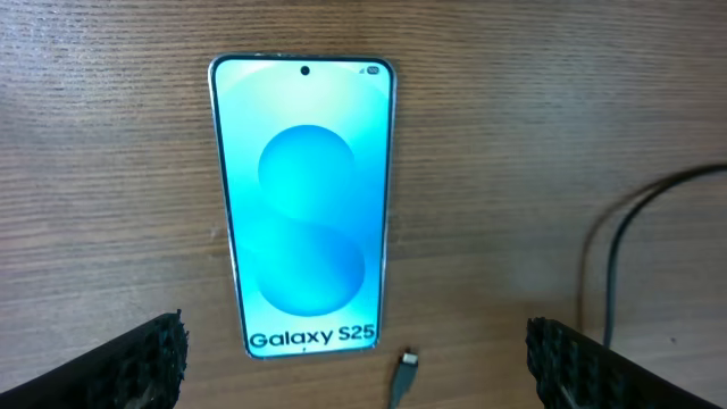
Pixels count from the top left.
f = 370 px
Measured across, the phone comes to 0.07 m.
